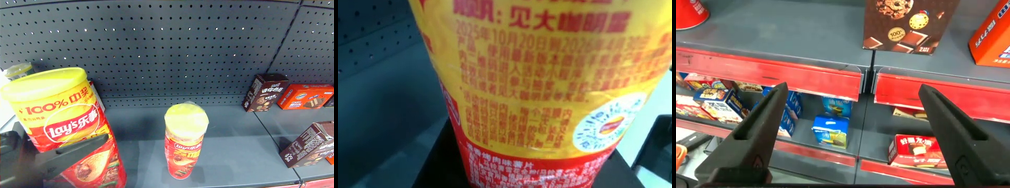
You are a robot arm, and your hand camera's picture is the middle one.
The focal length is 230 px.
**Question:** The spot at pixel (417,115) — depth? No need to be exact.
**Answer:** 0.34 metres.

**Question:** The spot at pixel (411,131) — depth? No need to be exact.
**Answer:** 0.32 metres.

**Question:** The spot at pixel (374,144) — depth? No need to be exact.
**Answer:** 0.30 metres.

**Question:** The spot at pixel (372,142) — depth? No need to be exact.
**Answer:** 0.30 metres.

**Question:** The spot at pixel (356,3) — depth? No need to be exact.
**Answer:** 0.29 metres.

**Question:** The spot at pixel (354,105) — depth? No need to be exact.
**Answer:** 0.33 metres.

